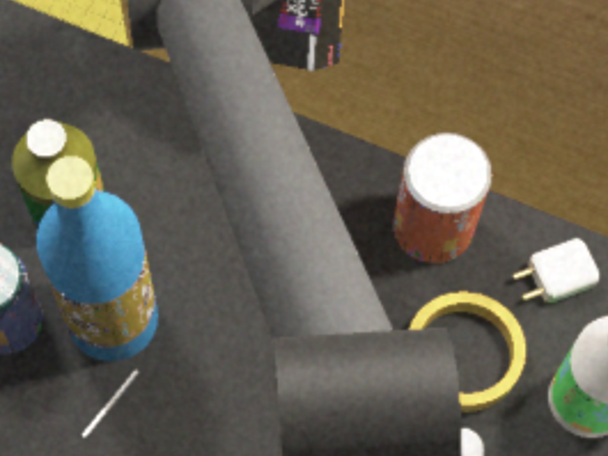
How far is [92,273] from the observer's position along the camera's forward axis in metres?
1.124

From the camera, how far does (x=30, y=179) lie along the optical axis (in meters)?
1.245

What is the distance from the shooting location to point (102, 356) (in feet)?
4.253

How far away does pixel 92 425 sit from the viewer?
1.284 meters
